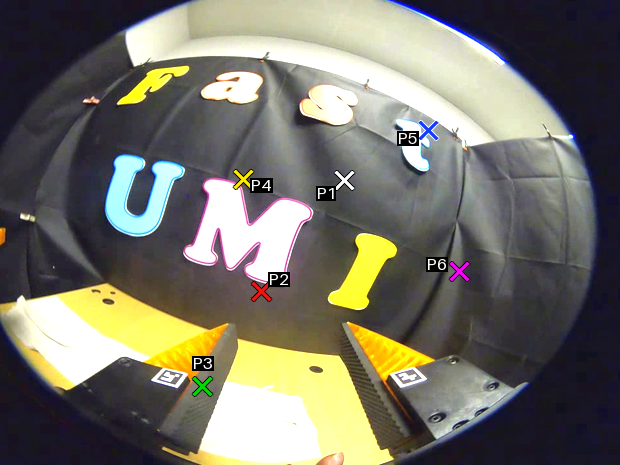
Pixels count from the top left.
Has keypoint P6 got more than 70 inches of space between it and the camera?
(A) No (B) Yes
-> A
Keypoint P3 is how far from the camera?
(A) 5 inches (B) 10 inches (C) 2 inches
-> C
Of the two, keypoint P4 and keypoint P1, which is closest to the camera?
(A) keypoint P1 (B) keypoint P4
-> B
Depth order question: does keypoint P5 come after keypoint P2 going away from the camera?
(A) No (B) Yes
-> B
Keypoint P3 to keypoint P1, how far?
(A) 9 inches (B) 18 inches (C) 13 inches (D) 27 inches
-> D
